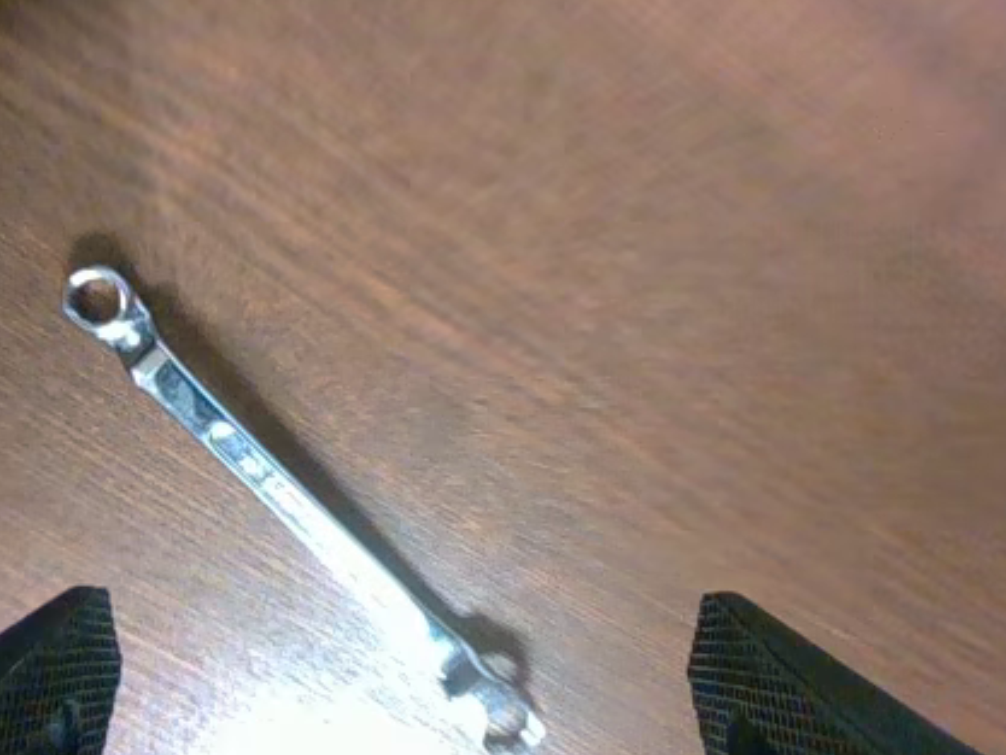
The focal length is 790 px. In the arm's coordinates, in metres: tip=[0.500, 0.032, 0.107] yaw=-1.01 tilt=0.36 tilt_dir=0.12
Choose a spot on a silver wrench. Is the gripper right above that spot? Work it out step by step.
Silver wrench: pixel (102, 307)
Spot straight below the gripper: (337, 435)
Error right in the image ≈ -0.058 m
Error up in the image ≈ 0.033 m
Image right, in the arm's axes = (cos(yaw), sin(yaw)) = (cos(-1.01), sin(-1.01)) = (0.532, -0.847)
Image up, in the arm's axes = (-sin(yaw), cos(yaw)) = (0.847, 0.532)
Move = error right × image right + error up × image up = -0.058 × (0.532, -0.847) + 0.033 × (0.847, 0.532) = (-0.003, 0.067) m
New position = tip + move = (0.500, 0.032) + (-0.003, 0.067) = (0.497, 0.099) m
Length of the move = √((-0.003)² + 0.067²) = 0.067 m
Lined up (within 0.02 m)? 0.067 ≥ 0.02, so no
